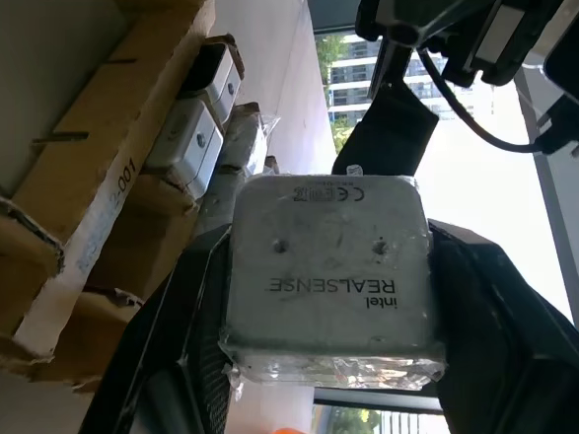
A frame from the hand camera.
Checking: how far is the surface at (186,229) from my camera right now? Measure in millimeters.
=> Roughly 175 mm from the viewpoint.
Checking: how far is the surface at (287,253) from my camera right now? Measure in millimeters.
=> Roughly 85 mm from the viewpoint.
Checking: how far is the surface at (536,33) from my camera right now? Measure in millimeters.
=> Roughly 127 mm from the viewpoint.
Checking: how far is the surface at (360,224) from my camera right now? Measure in millimeters.
=> Roughly 88 mm from the viewpoint.
